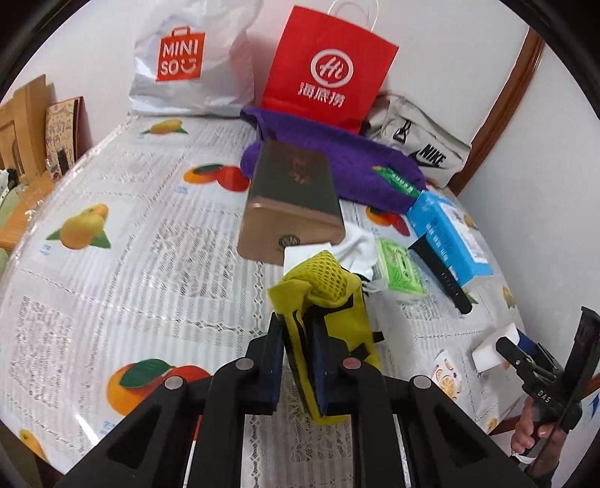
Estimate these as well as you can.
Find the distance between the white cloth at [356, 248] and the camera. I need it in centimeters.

18.2 centimeters.

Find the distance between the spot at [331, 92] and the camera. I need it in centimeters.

37.3 centimeters.

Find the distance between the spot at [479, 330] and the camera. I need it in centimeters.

25.0 centimeters.

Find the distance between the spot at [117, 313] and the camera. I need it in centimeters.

13.1 centimeters.

